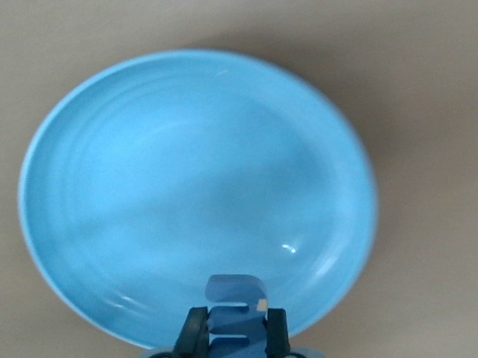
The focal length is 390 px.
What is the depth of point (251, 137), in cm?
22.0
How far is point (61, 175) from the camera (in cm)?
21.8
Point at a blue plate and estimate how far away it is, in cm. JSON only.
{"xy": [187, 167], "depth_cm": 22.7}
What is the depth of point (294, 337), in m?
0.293
